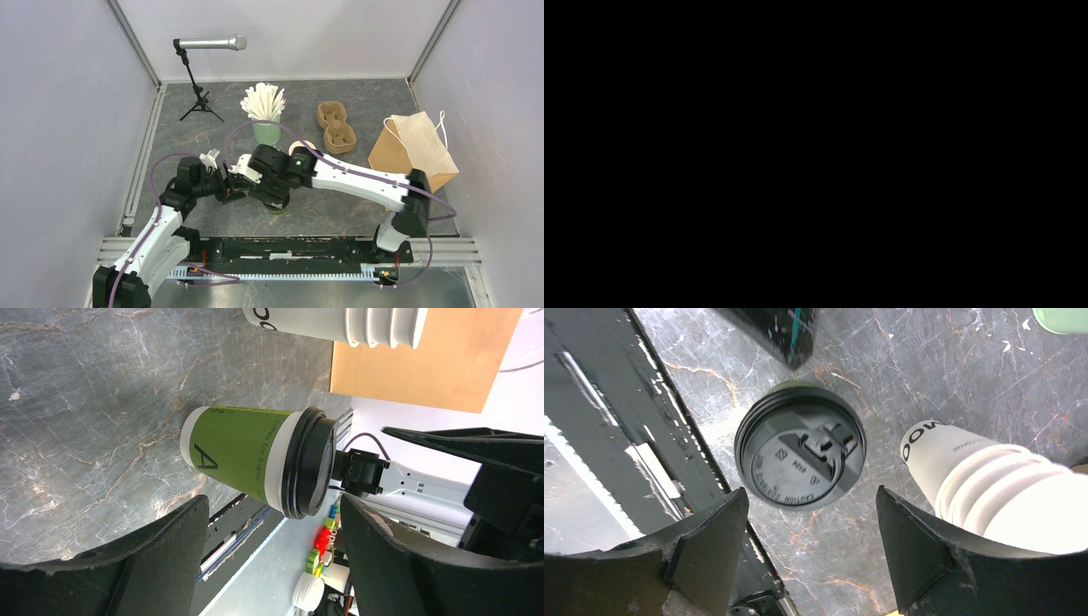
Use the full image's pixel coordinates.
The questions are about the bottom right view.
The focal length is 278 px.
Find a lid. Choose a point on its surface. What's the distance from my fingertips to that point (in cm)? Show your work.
Where the fingertips would meet: at (811, 494), depth ≈ 15.0 cm
Lid: at (800, 456), depth ≈ 17.6 cm
Forward = object depth - fingertip depth = 17.6 - 15.0 = 2.6 cm
Right of the fingertips ≈ -0.7 cm
Down from the fingertips ≈ -2.1 cm
Distance = sqrt(forward^2 + right^2 + down^2) = sqrt(2.6^2 + (-0.7)^2 + (-2.1)^2) = 3.4 cm
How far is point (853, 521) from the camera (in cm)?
36.3
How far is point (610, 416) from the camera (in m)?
0.27
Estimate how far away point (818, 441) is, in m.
0.17
